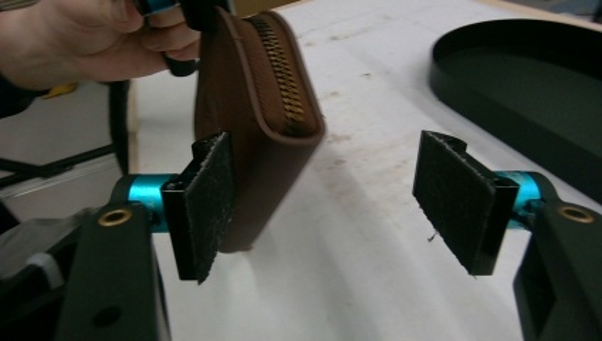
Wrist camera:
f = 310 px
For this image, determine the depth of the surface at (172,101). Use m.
0.373
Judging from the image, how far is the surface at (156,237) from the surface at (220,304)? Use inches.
3.1
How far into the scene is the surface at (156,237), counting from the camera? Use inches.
8.9
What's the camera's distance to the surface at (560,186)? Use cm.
20.6
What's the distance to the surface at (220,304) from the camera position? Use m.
0.183
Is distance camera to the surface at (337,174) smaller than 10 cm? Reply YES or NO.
NO
